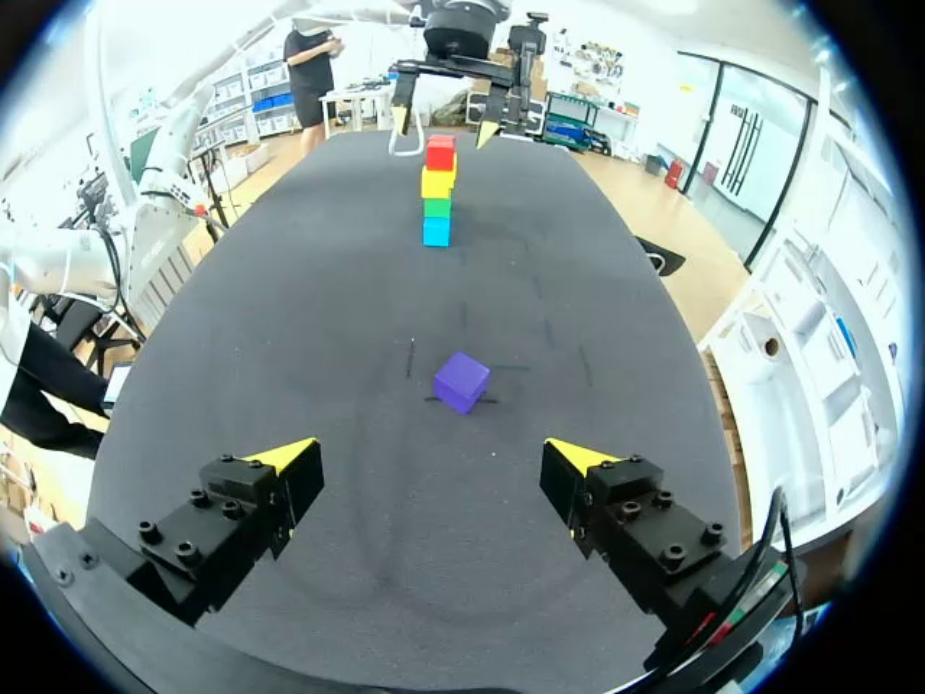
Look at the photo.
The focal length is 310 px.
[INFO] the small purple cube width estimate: 3 cm
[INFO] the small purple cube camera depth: 21 cm
